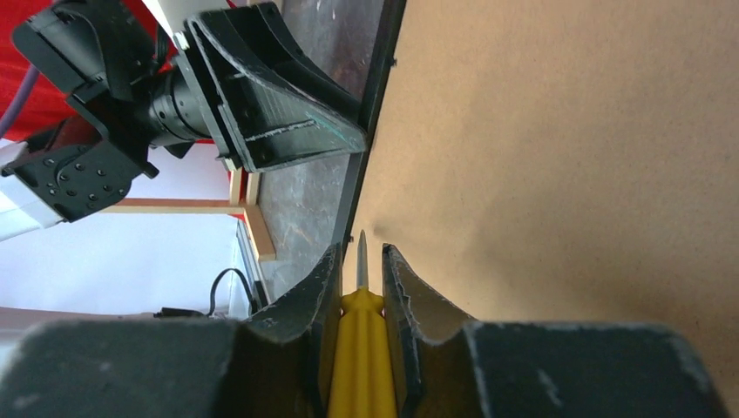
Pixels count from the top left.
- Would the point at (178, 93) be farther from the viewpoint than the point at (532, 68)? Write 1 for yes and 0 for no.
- 1
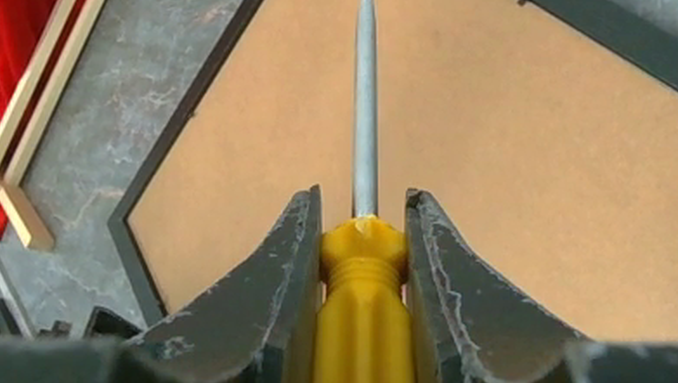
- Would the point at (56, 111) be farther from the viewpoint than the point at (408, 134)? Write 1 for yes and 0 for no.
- 1
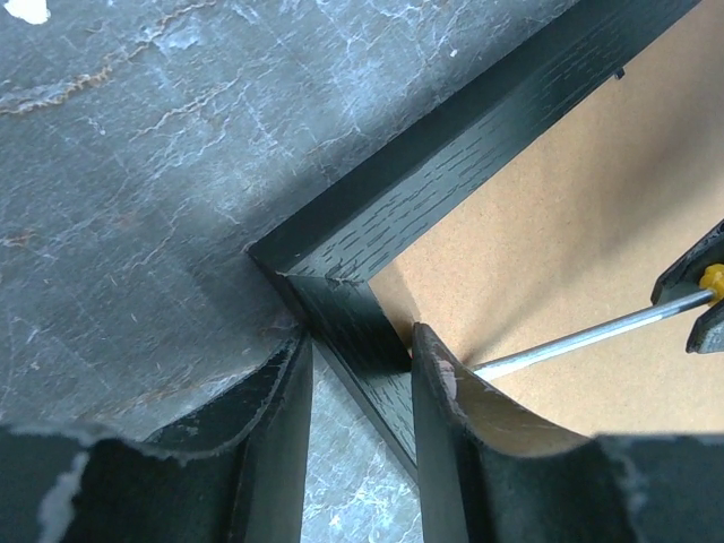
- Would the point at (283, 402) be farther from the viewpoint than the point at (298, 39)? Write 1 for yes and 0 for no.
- 0
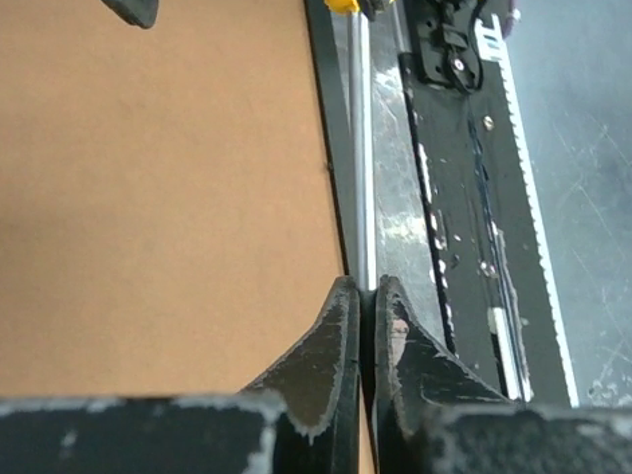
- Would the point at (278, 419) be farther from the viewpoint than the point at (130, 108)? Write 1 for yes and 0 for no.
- 0
